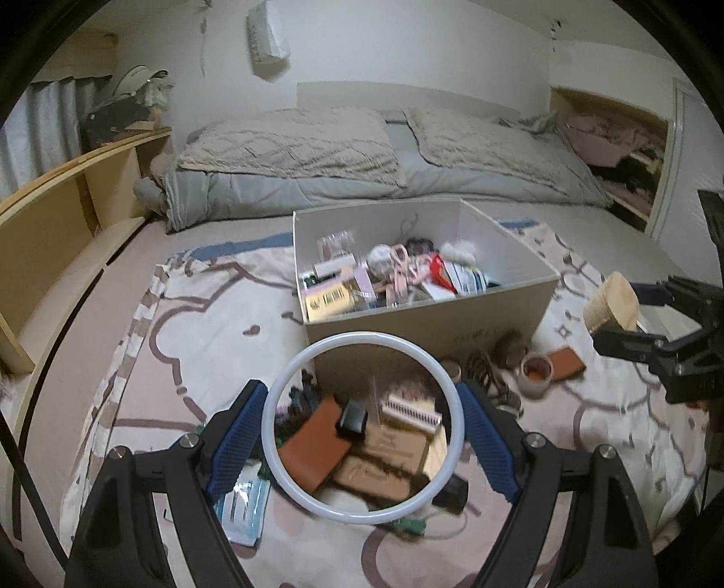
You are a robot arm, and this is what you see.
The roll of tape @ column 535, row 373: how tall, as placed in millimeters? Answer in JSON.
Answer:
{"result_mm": 29}
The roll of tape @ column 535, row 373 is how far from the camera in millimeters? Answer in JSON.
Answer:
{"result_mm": 291}
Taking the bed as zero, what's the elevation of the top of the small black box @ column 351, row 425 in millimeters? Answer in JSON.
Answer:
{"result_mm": 42}
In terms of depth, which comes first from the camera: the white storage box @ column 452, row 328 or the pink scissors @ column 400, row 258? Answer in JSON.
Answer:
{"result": "white storage box"}
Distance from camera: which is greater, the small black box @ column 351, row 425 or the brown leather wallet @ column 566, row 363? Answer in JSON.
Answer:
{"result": "brown leather wallet"}
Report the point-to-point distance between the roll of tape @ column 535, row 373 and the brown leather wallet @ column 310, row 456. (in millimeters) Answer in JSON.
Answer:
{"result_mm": 279}
